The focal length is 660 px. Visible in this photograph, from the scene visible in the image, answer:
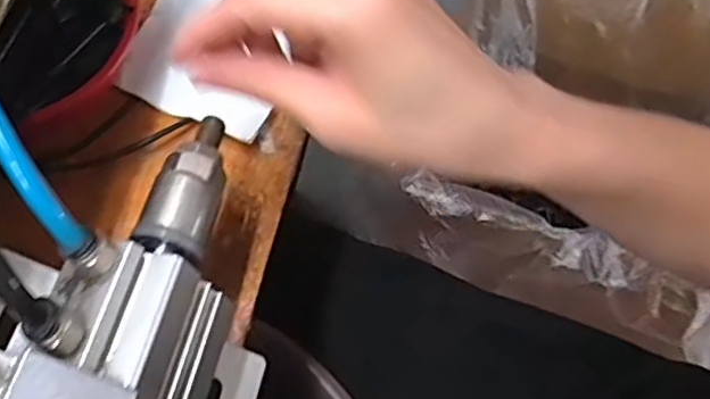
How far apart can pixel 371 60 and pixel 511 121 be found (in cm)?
5.6

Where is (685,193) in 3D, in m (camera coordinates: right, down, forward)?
(0.128, -0.004, 0.298)

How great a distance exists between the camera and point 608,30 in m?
0.858

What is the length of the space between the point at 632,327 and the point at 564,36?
0.358 meters

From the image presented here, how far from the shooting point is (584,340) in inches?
19.84

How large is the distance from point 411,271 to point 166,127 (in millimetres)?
252

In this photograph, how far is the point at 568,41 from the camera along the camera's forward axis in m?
0.870

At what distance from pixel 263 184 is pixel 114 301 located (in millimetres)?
133

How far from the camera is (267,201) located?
1.105 ft

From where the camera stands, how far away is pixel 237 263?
1.062 ft

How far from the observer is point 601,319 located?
721 mm

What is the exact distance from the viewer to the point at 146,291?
0.224 meters

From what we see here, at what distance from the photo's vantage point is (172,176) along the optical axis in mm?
259

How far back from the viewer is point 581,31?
86.2 cm

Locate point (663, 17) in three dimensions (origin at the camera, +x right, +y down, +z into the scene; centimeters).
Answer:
(35.2, -21.7, 84.8)

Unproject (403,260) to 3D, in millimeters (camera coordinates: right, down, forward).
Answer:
(33, 46, 536)

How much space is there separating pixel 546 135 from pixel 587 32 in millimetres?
676
